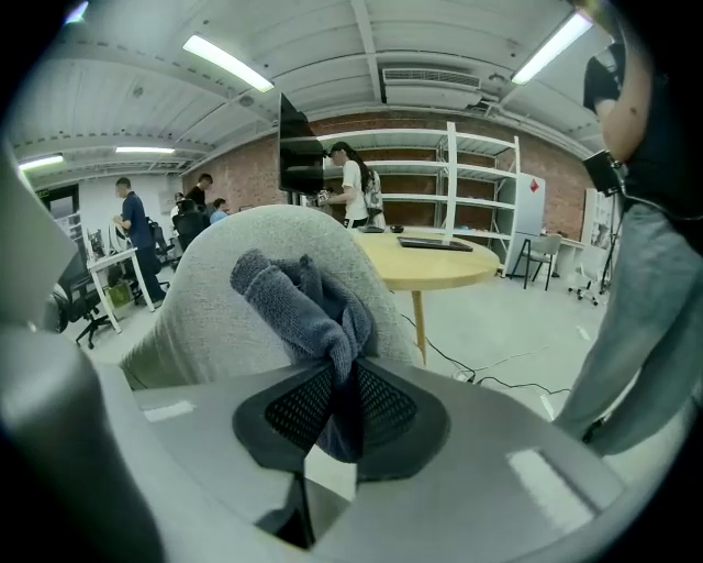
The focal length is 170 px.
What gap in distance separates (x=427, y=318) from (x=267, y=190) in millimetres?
3378

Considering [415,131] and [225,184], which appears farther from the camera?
[225,184]

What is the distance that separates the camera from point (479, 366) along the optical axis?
2.358 feet

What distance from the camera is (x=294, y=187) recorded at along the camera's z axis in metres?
1.168

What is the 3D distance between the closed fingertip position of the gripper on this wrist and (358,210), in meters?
1.636

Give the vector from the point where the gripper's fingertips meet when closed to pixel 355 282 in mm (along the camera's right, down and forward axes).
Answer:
(11, -50, 8)

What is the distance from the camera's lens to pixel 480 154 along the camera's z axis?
1.741 meters

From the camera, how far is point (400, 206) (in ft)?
7.849

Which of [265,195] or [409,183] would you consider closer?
[409,183]

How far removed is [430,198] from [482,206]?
1100mm

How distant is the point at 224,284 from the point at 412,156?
2.852 meters

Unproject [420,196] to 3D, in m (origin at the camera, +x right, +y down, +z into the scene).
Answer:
(0.862, -0.985, 1.808)

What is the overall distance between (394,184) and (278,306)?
2.727 metres

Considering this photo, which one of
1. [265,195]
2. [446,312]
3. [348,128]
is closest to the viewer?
[446,312]

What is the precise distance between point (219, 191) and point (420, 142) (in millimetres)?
4207

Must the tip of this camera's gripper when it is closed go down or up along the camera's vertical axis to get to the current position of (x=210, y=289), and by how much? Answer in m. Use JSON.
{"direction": "up", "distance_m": 0.038}

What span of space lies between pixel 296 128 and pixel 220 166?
3.428m

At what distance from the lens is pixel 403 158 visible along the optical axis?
211.8cm

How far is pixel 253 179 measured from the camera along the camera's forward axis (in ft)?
9.135

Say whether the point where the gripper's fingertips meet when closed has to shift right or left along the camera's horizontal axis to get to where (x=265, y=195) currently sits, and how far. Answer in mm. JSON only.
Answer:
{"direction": "left", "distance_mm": 1640}

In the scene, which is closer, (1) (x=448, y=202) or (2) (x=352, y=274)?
(2) (x=352, y=274)

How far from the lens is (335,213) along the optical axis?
2.664 m

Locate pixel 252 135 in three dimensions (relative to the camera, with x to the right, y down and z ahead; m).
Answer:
(-1.911, -2.781, 2.375)

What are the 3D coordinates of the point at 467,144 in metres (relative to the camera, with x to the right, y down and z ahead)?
(1.599, -1.797, 1.592)

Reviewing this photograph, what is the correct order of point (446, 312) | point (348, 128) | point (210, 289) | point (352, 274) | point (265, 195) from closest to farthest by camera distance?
point (352, 274), point (210, 289), point (446, 312), point (348, 128), point (265, 195)

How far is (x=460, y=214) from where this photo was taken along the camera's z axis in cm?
215.6

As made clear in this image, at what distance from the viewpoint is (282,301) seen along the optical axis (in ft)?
0.321
